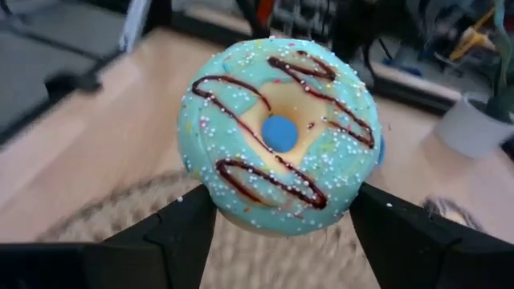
Could you tell me whether the icing at (287,191) would fit into a gap 10 cm wide? yes
